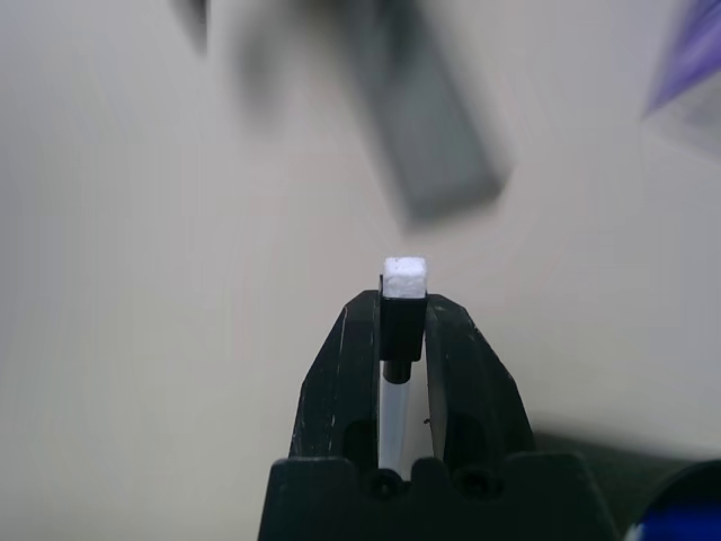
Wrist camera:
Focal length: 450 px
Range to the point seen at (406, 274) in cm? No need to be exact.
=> Roughly 13 cm.
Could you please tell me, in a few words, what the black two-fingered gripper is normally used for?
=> Grasping and holding objects
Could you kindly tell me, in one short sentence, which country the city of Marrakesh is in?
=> Marrakesh is in Morocco.
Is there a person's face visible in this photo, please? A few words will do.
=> No, there isn't.
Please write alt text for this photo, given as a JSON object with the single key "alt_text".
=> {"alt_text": "A black gripper holding a small white-topped item above a pale surface, with blurred grey and purple objects in the background."}
